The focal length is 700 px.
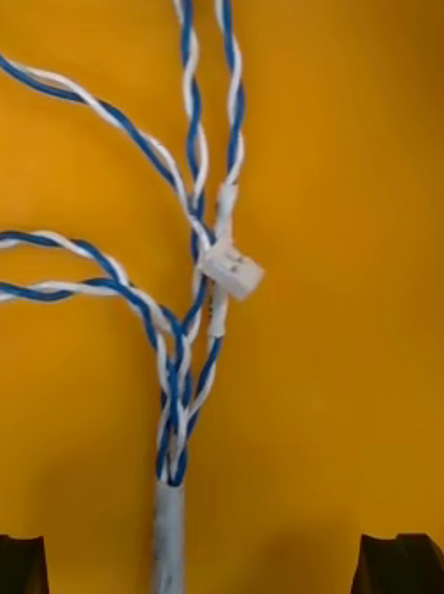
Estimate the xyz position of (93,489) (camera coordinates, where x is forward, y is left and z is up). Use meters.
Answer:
(0.113, 0.020, -0.030)

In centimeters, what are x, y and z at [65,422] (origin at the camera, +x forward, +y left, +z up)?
(11.0, 2.4, -1.9)

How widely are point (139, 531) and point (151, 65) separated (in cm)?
7.4

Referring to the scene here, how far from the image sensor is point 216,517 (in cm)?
11.8

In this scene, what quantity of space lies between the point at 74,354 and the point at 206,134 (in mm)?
39

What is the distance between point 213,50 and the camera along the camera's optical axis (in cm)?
9.5

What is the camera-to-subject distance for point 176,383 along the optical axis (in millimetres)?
104

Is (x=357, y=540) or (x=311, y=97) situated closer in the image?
(x=311, y=97)

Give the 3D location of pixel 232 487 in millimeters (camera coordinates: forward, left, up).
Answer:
(117, -2, -31)

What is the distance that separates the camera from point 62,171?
0.098 meters

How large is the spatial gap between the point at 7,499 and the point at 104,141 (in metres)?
0.059

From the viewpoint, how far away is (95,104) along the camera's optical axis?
9.1 centimetres

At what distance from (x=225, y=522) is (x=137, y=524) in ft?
0.047

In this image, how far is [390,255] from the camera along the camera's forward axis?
10.9 centimetres

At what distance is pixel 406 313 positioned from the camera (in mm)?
112

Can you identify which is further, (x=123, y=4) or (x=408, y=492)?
(x=408, y=492)

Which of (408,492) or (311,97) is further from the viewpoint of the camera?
(408,492)

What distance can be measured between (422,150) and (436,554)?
5.8 centimetres

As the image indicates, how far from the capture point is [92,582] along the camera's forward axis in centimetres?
11.9

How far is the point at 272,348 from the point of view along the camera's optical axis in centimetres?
11.1

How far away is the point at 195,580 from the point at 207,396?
0.108 ft
